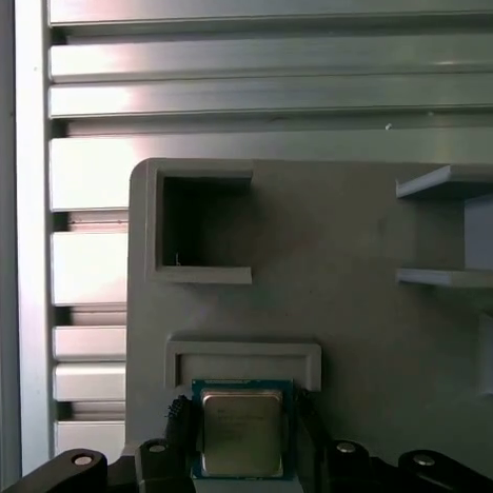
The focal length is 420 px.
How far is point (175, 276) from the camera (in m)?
0.130
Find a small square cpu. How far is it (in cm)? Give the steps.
Pixel: (245, 432)
Endpoints: (202, 429), (290, 429)
Apparent size = 290 - 202 = 88 px
Actual size ≈ 3.1 cm
Distance from the camera = focal length * actual size / apparent size = 420 * 3.1 / 88 = 14.8 cm
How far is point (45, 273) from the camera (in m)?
0.177
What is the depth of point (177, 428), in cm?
12.4
